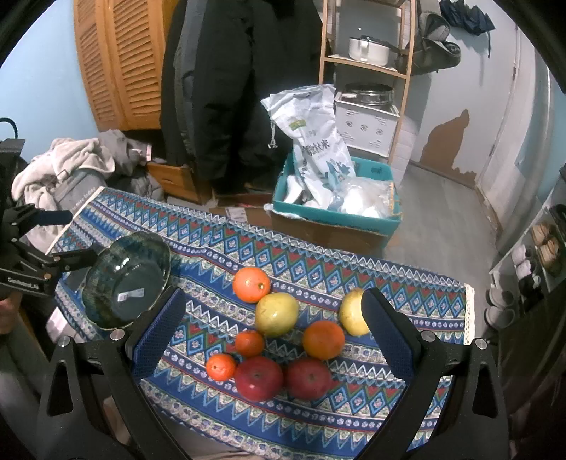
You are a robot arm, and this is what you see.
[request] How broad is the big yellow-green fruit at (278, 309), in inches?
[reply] I'd estimate 2.6 inches.
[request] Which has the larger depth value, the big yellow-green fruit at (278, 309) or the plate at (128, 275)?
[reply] The plate sits farther back.
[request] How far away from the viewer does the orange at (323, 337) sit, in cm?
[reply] Somewhere near 29.0 centimetres.
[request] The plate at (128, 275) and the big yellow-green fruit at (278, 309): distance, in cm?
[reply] Estimated: 35.5 centimetres.
